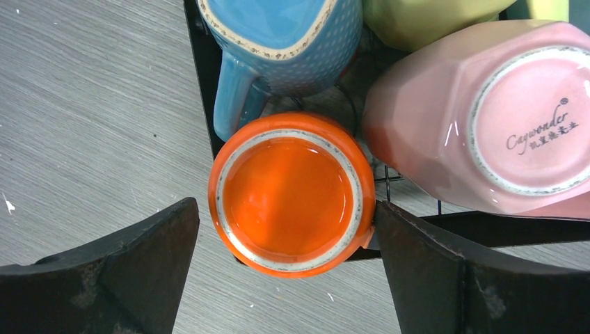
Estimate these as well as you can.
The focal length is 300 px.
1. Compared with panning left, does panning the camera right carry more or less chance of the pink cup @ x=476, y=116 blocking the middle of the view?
More.
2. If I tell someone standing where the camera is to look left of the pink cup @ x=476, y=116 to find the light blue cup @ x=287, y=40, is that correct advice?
Yes.
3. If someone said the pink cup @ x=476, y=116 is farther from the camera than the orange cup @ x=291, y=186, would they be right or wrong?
Wrong.
